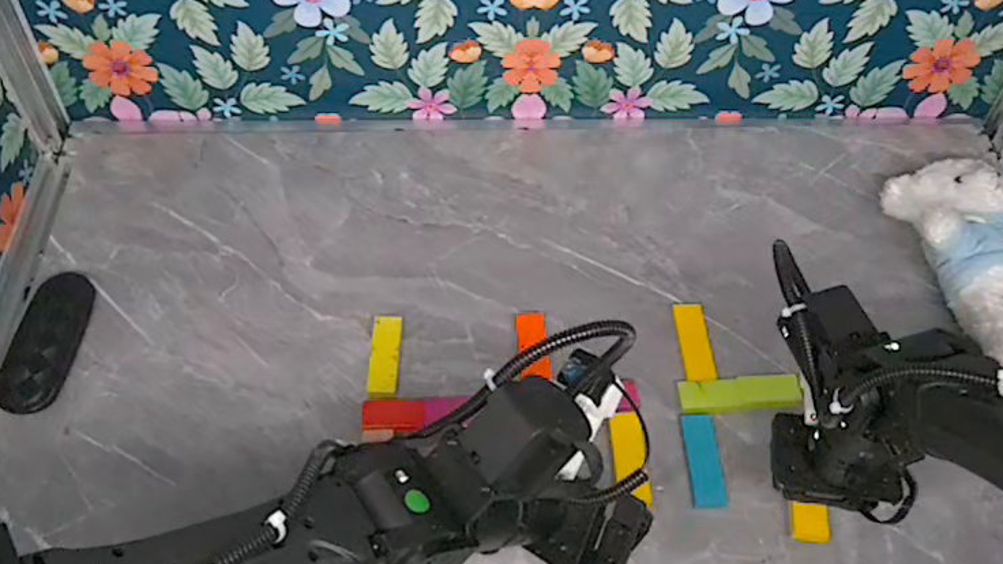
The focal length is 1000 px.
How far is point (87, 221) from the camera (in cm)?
114.6
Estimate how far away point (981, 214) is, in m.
1.022
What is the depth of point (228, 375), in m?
1.009
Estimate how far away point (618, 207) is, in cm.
114.8
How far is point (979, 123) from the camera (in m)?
1.254
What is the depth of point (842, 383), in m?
0.685
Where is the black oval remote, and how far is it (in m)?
(47, 345), 0.995 m
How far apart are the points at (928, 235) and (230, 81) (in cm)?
80.2
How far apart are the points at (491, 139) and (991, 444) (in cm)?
73.7
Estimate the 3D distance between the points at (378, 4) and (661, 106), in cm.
37.6
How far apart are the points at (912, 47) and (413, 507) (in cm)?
89.8
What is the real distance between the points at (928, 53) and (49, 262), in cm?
104.0
